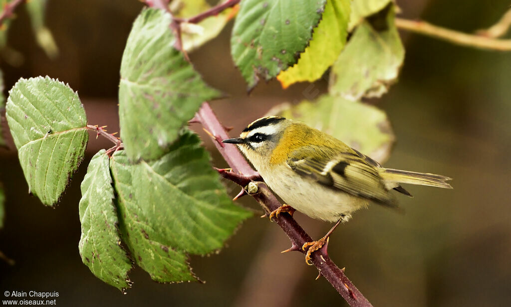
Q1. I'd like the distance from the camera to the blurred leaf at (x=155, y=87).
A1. 0.254 m

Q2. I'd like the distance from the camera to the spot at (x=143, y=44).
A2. 0.261 m

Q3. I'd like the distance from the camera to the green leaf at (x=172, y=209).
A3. 0.266 m

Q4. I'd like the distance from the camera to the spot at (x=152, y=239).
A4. 0.274 m

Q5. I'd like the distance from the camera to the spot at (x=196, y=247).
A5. 0.264 m

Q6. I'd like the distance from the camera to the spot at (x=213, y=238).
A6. 0.261 m

